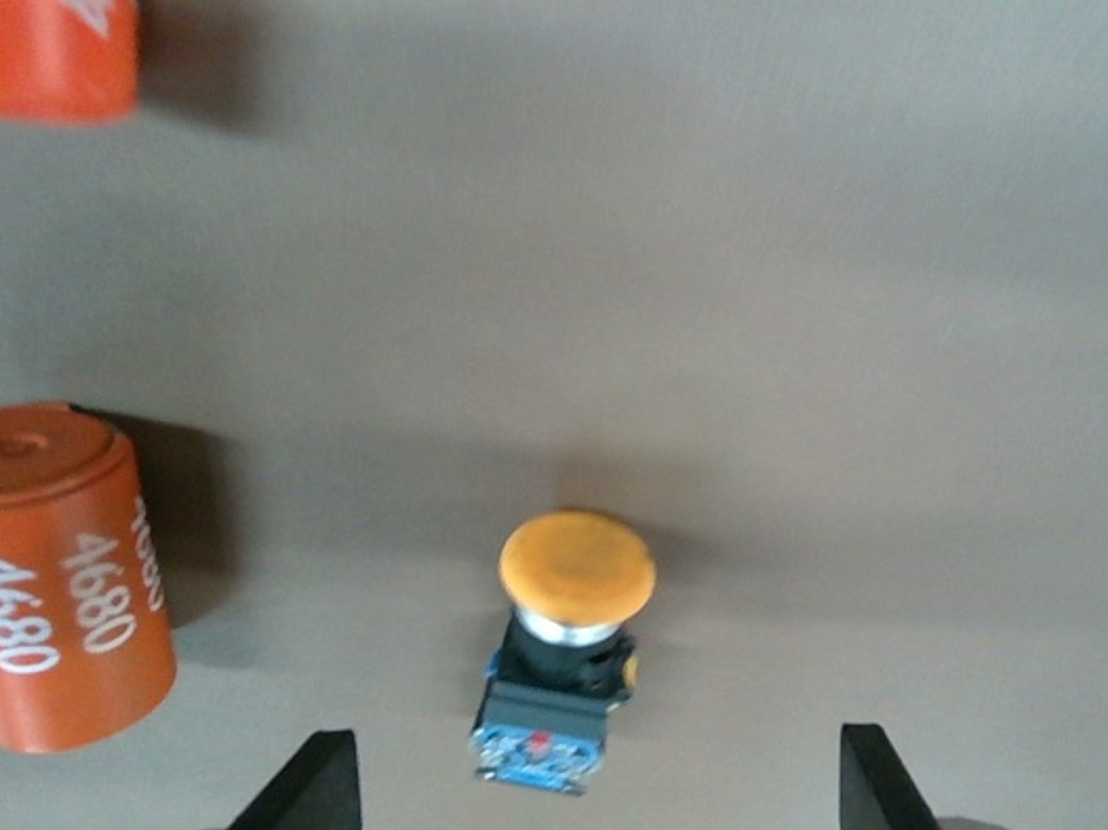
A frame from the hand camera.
Which side of the frame should the arm head for if it wants to touch the orange cylinder at 74,658: left or right?
Left.
Bucketing x into two bins where bin 0 is the right half, which does the orange cylinder at 74,658 fall in, column 1 or column 0?
Column 1.
